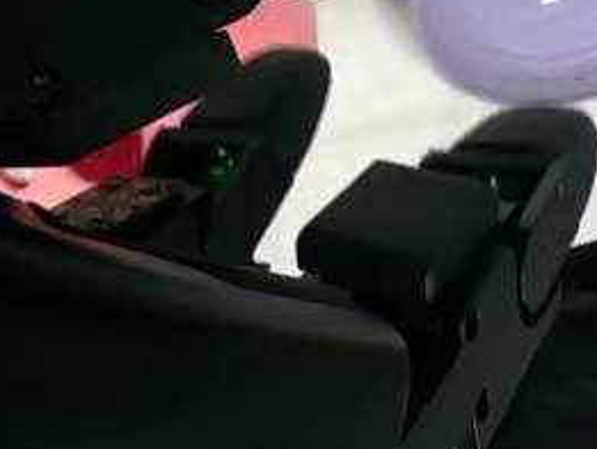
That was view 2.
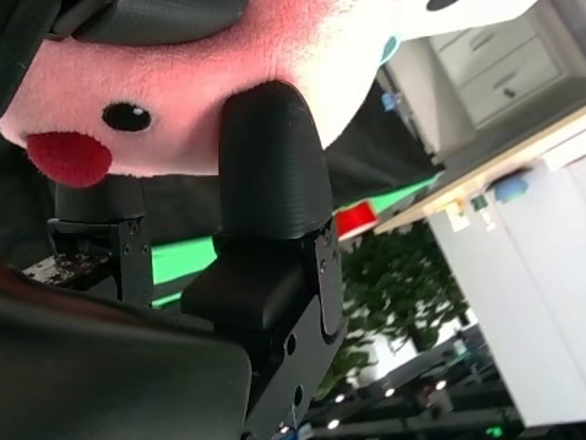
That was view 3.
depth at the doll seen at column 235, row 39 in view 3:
4 inches
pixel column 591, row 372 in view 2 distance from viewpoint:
36 inches
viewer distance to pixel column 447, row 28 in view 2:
14 inches
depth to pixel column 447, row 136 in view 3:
91 inches
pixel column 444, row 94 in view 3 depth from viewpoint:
88 inches
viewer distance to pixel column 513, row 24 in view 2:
15 inches
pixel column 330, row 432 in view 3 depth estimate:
166 inches
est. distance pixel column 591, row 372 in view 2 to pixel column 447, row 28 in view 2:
25 inches
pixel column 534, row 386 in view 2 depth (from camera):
35 inches
